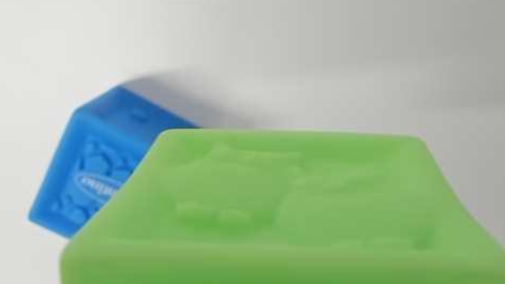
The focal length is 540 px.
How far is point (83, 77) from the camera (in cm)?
26.0
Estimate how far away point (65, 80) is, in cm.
26.0
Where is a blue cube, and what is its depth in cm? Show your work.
Location: (113, 130)
Edges: (30, 211), (152, 103)
Size in the image = √((152 − 30)² + (211 − 103)²) = 163 px
Actual size ≈ 7.1 cm
Depth = focal length × actual size / size in the image = 540 × 7.1 / 163 = 23.5 cm
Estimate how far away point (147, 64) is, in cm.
25.8
